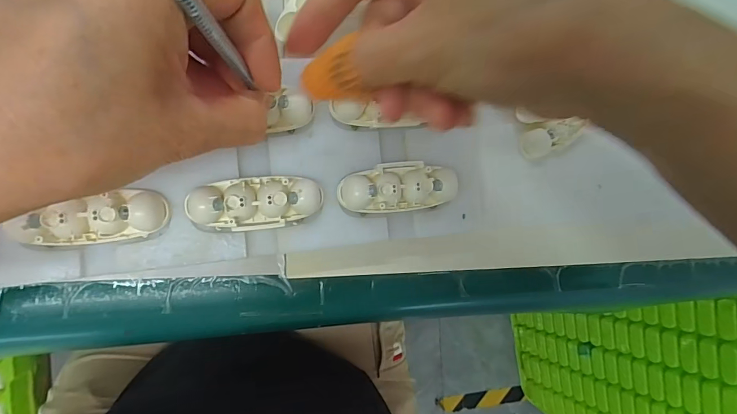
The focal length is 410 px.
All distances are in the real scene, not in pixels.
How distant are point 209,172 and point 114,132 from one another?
85mm

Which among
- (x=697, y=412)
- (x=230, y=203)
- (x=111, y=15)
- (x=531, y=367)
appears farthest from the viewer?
(x=531, y=367)

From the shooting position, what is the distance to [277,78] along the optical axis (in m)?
0.168

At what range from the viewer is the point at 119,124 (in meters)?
0.118

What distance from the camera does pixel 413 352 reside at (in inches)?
44.98

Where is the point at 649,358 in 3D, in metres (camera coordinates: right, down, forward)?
(0.572, 0.308, 0.834)

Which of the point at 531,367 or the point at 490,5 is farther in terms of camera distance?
the point at 531,367

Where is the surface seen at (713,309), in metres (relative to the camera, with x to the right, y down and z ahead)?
(0.603, 0.180, 0.717)

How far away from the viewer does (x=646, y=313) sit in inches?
32.53

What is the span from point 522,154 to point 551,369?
1002 mm

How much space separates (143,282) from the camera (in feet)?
0.703

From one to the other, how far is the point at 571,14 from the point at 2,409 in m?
0.593

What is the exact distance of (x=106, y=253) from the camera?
193 millimetres

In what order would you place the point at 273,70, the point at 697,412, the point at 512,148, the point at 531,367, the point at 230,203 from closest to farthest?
1. the point at 273,70
2. the point at 230,203
3. the point at 512,148
4. the point at 697,412
5. the point at 531,367

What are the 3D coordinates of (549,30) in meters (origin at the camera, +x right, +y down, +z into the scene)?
(0.048, -0.047, 0.110)

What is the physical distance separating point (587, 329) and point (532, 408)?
34.3 cm

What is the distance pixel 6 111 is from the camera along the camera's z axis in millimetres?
101

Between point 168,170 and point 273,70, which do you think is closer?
point 273,70

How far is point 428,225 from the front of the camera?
0.745 feet

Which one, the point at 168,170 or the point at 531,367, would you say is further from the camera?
the point at 531,367

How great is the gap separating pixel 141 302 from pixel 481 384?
113.0 centimetres

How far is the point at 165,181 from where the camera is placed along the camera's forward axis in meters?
0.195

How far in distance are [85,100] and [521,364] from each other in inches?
49.66
